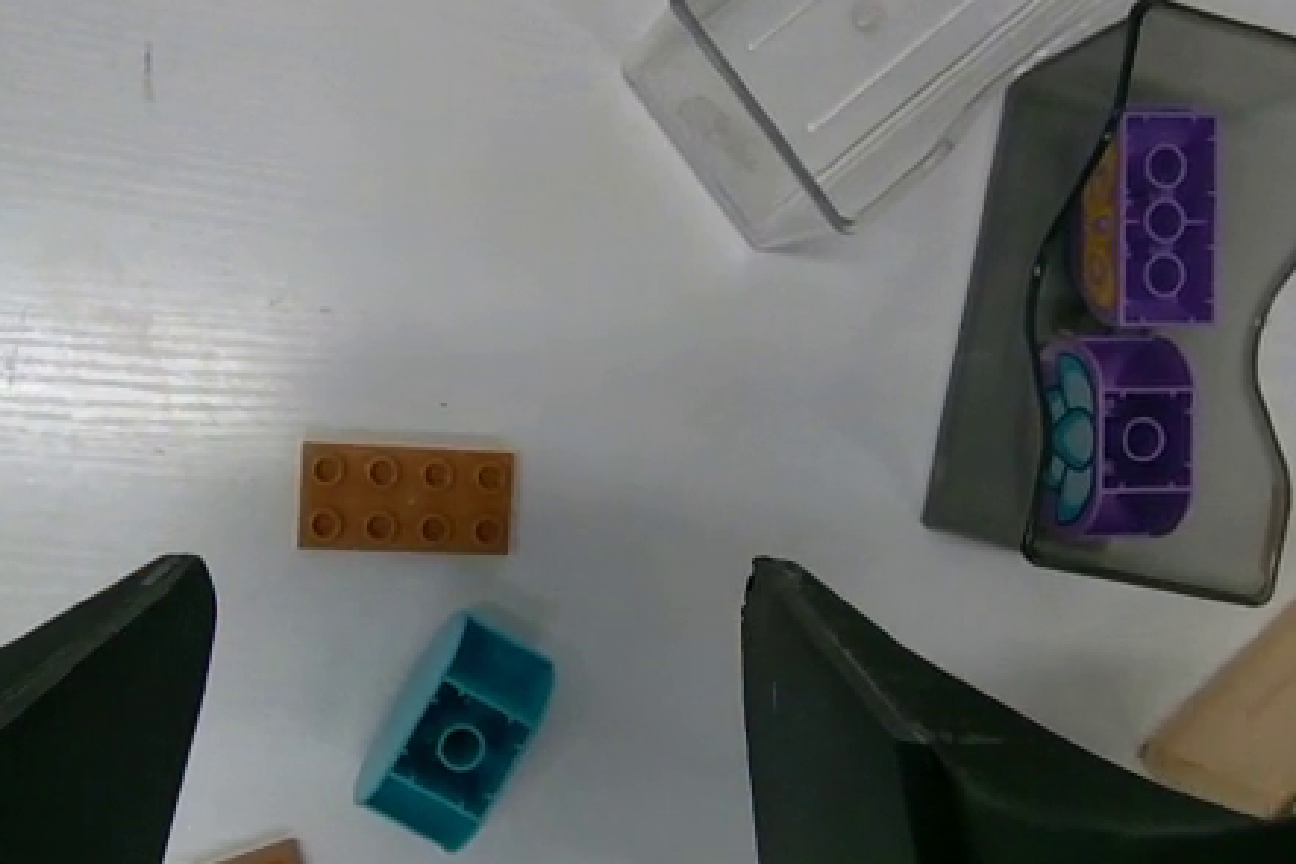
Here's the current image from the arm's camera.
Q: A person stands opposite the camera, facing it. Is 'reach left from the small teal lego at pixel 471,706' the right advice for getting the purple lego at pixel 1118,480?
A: Yes.
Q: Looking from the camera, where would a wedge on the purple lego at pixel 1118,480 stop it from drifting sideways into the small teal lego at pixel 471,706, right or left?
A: Left.
